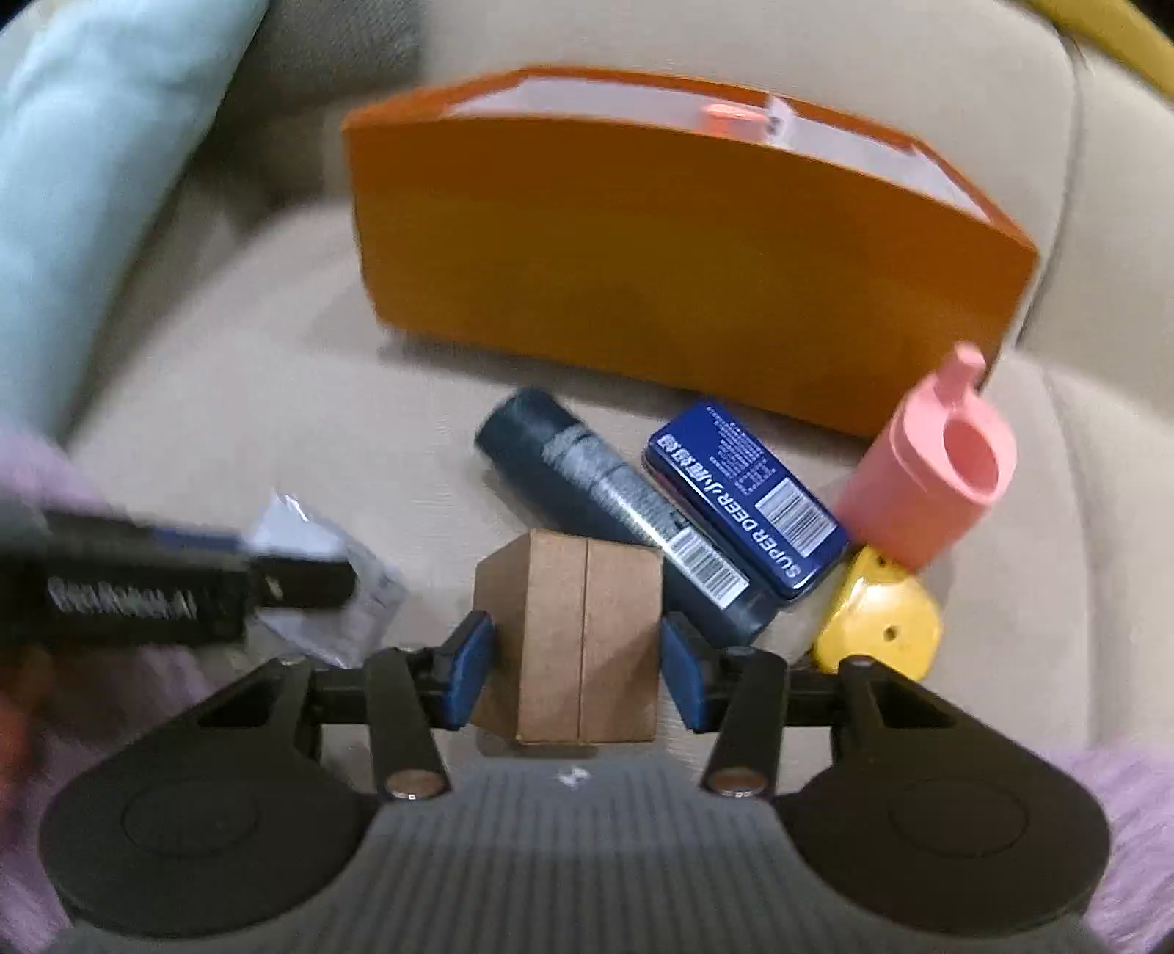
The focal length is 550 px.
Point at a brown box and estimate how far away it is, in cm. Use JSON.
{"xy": [572, 607], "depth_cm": 11.9}
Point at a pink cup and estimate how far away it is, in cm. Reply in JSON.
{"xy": [939, 465], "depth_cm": 15.9}
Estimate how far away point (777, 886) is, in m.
0.04
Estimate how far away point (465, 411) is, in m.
0.25
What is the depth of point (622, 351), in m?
0.24
